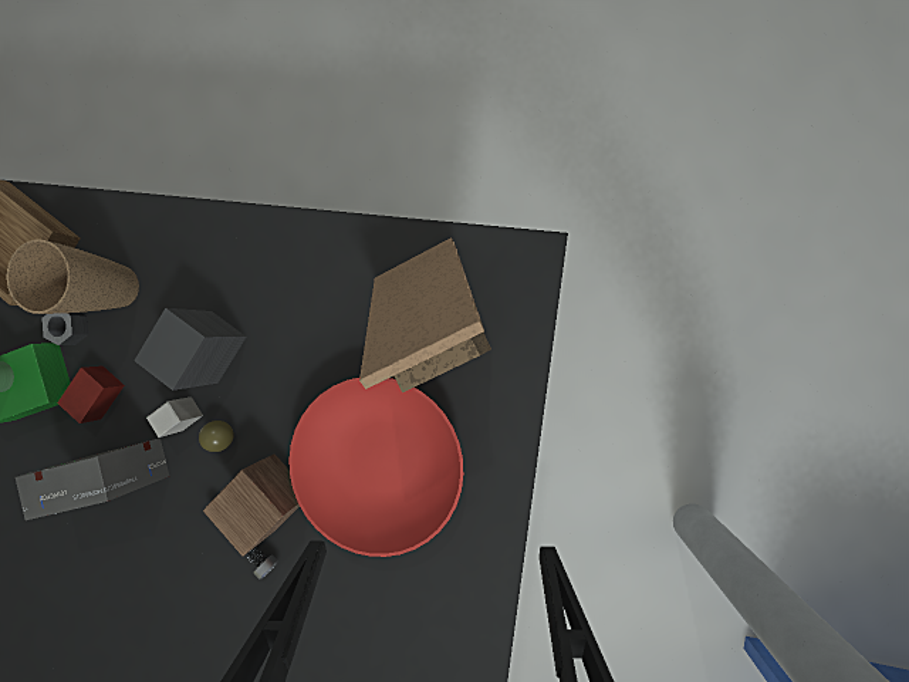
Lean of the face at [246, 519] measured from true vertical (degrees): 90 deg
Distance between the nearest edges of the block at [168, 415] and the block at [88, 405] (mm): 68 mm
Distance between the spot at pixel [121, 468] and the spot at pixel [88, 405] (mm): 97 mm
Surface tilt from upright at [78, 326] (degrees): 1 deg
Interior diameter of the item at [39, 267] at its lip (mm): 68 mm
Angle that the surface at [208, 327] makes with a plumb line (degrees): 0 deg
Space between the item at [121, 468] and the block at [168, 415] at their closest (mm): 29 mm
